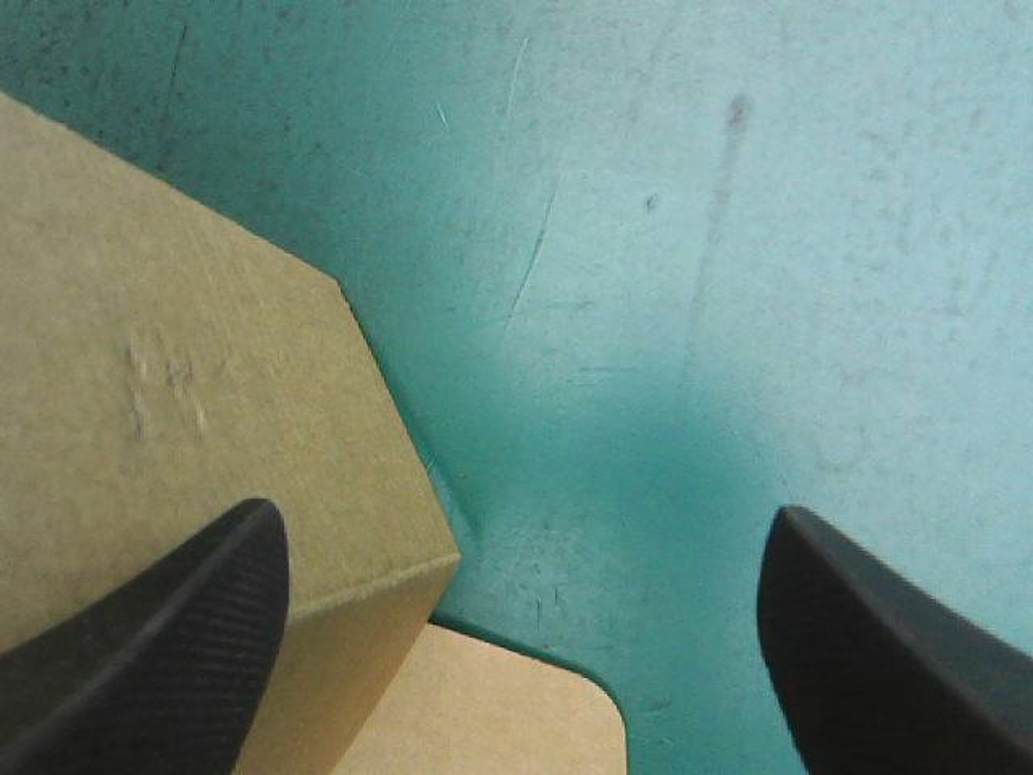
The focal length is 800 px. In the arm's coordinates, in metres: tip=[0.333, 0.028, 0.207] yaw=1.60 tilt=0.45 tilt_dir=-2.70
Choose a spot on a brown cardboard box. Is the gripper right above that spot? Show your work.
Brown cardboard box: pixel (188, 372)
Going straight down, the gripper lands at: (593, 471)
Error right in the image: about -0.066 m
Error up in the image: about 0.028 m
Image right, in the arm's axes = (cos(yaw), sin(yaw)) = (cos(1.60), sin(1.60)) = (-0.029, 1.000)
Image up, in the arm's axes = (-sin(yaw), cos(yaw)) = (-1.000, -0.029)
Move = error right * image right + error up * image up = -0.066 * (-0.029, 1.000) + 0.028 * (-1.000, -0.029) = (-0.026, -0.067) m
Target = tip + move = (0.333, 0.028) + (-0.026, -0.067) = (0.307, -0.039) m
Distance to move = sqrt((-0.026)^2 + (-0.067)^2) = 0.072 m
Lined up (within 0.02 m)? 0.072 >= 0.02, so no
